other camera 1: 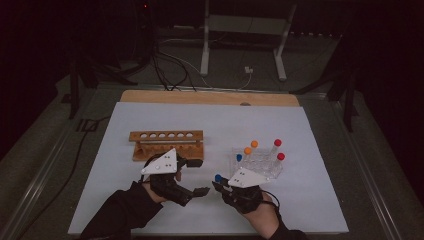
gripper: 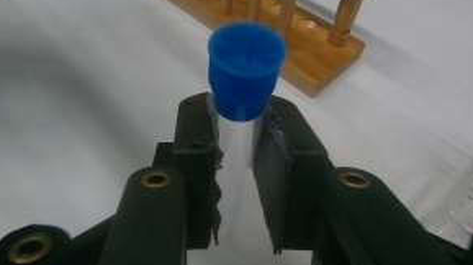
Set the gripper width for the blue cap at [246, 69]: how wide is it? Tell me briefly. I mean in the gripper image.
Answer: 12 mm or so.
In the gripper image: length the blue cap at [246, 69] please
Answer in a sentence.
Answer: My estimate is 20 mm.
